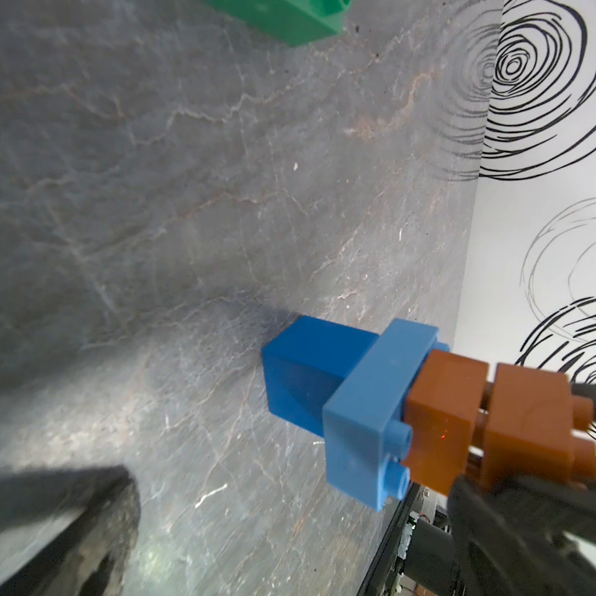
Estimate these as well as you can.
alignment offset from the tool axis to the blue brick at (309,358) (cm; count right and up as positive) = [+0.7, +1.2]
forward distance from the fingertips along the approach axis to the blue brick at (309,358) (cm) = 4.3
